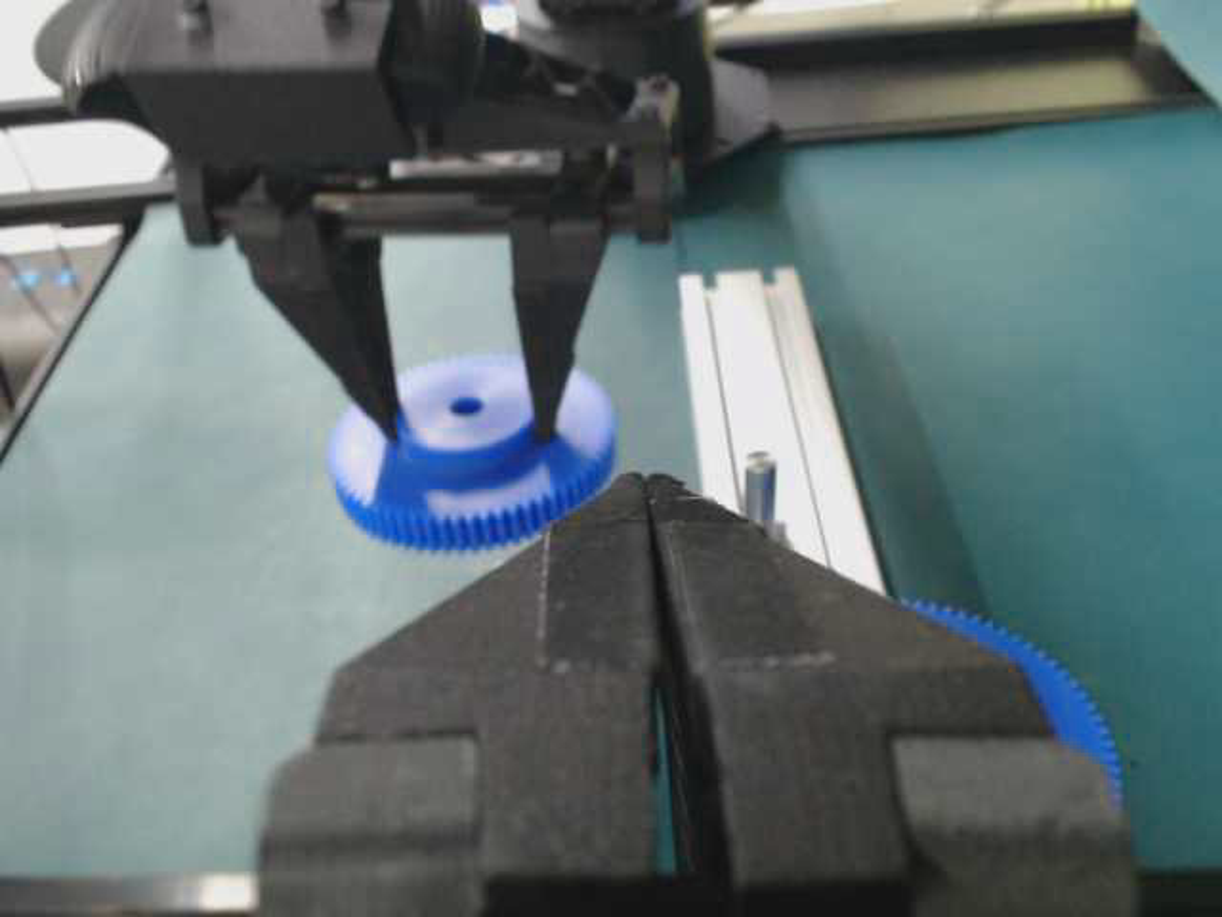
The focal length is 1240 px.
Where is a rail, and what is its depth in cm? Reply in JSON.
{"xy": [764, 383], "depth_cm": 66.2}
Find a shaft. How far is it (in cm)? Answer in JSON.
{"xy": [762, 488], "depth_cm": 48.9}
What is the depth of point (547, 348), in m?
0.414
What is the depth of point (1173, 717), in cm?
49.6
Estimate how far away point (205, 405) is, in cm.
73.9
